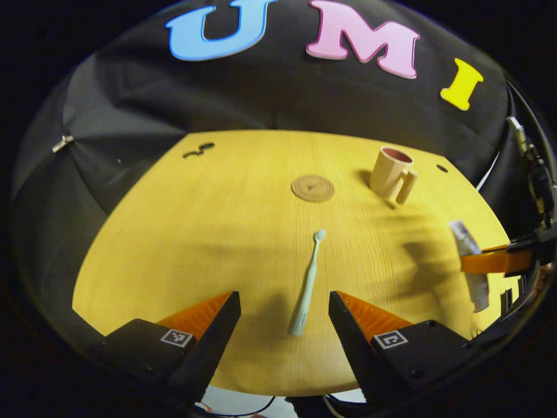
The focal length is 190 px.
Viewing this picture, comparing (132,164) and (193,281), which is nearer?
(193,281)

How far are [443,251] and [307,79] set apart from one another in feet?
1.967

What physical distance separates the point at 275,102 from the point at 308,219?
448mm

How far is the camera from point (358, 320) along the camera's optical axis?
0.092 meters

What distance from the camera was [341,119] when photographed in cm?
54.1

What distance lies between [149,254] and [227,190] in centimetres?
20.7

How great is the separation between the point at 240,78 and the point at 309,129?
310 millimetres

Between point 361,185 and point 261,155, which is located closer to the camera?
point 361,185

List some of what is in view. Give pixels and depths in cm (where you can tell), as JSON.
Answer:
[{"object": "tube", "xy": [479, 291]}, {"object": "pale green toothbrush", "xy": [308, 284], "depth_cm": 22.1}]

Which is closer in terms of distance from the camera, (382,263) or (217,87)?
(382,263)

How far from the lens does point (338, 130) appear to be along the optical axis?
1.894 feet

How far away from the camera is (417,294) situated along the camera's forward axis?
19.3 centimetres

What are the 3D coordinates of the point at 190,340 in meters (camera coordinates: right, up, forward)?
(-0.046, -0.075, 0.064)

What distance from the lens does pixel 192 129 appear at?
56.0 centimetres

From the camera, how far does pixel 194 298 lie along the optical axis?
203mm

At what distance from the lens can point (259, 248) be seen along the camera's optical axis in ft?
0.874

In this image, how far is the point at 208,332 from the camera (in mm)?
80

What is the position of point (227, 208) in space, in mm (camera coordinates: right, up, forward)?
(-93, 2, 329)
